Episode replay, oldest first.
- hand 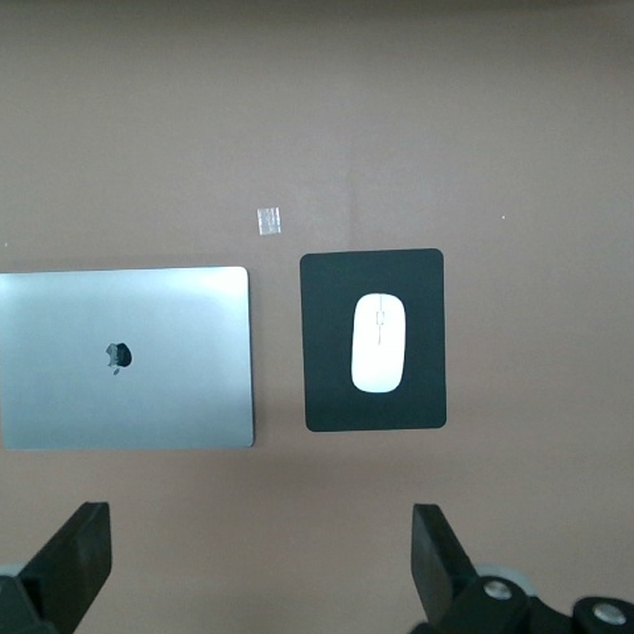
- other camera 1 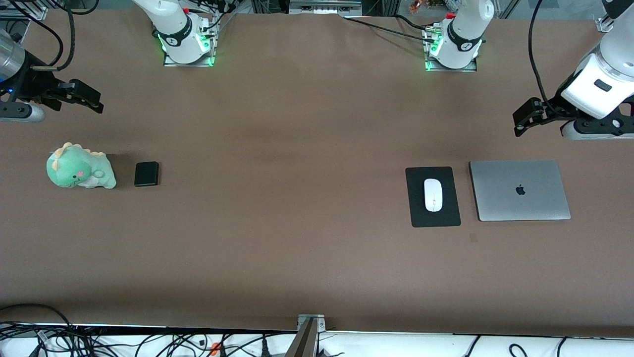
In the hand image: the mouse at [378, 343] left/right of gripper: right
